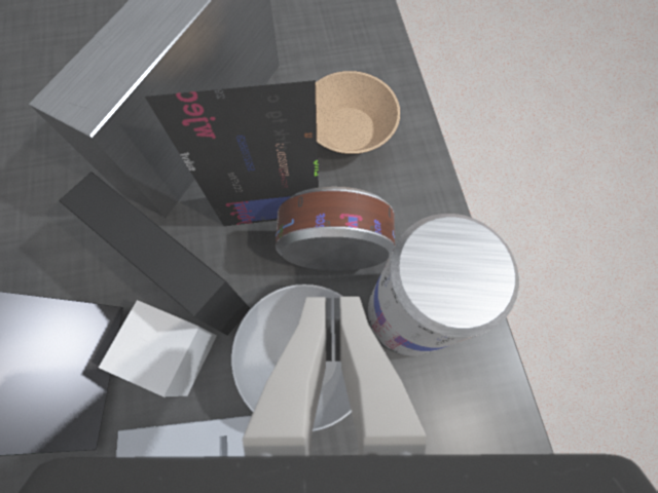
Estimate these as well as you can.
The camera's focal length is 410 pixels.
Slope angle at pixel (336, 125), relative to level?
0°
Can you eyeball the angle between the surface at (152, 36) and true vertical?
90°
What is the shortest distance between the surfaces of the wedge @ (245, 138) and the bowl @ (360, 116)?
2.4 cm
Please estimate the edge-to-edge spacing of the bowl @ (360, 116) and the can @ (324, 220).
5.6 cm
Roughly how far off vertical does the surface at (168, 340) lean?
90°
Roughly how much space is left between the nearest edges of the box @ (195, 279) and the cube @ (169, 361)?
0.5 cm
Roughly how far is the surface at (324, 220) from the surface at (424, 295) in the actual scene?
8.4 cm
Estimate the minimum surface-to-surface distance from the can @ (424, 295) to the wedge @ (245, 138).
7.7 cm
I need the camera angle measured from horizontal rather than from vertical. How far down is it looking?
71°
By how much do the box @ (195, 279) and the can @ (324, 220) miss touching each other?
4.1 cm
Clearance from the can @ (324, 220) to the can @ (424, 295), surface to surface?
0.6 cm
